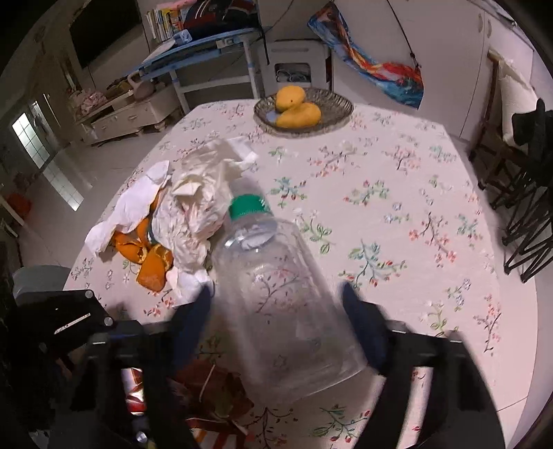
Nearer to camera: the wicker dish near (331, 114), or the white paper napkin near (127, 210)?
In the depth comparison of the wicker dish near (331, 114) and the white paper napkin near (127, 210), the closer one is the white paper napkin.

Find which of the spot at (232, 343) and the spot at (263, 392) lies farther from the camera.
Of the spot at (232, 343) and the spot at (263, 392), the one sitting further away is the spot at (232, 343).

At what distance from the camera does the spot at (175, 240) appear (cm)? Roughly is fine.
In camera coordinates, the spot at (175, 240) has a depth of 14 cm.

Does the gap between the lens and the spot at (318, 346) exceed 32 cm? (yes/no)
No.

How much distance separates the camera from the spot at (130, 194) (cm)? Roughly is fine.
The distance from the camera to the spot at (130, 194) is 20 cm.

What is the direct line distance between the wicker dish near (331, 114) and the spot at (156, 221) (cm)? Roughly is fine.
The straight-line distance between the wicker dish near (331, 114) and the spot at (156, 221) is 27 cm.

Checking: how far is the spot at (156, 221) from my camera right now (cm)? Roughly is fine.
In camera coordinates, the spot at (156, 221) has a depth of 16 cm.

